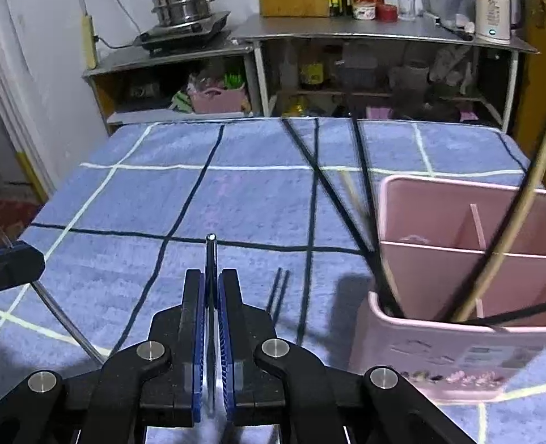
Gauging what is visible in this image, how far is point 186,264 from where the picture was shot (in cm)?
36.7

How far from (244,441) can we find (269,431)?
21 mm

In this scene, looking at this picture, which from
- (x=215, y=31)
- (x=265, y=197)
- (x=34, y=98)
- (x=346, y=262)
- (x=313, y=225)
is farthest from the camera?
(x=215, y=31)

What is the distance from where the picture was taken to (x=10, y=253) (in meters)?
0.128

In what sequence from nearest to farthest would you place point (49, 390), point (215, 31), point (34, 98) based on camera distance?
point (49, 390) < point (34, 98) < point (215, 31)

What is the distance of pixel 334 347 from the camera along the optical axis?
0.285 metres

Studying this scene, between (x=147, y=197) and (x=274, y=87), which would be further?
(x=274, y=87)

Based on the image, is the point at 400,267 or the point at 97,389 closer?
the point at 97,389

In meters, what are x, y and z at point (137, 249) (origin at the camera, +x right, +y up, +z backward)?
(-0.157, -0.034, -0.387)

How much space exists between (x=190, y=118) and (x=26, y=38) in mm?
723

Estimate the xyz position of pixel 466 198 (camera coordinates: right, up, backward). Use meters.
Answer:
(0.141, 0.013, -0.224)

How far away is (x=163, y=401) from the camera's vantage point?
0.216 feet

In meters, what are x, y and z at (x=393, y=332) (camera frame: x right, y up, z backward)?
(0.072, -0.064, -0.190)

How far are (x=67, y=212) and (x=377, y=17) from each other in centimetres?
137.3

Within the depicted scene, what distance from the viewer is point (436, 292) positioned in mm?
220

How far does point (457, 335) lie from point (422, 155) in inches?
14.53

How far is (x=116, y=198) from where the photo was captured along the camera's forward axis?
18.39 inches

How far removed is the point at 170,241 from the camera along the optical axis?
0.394 meters

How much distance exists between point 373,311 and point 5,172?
224.0 cm

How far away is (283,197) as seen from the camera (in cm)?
43.9

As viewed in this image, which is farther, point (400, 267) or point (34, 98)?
point (34, 98)

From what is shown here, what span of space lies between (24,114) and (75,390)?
4.456 ft

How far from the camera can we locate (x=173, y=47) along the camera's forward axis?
3.826 feet
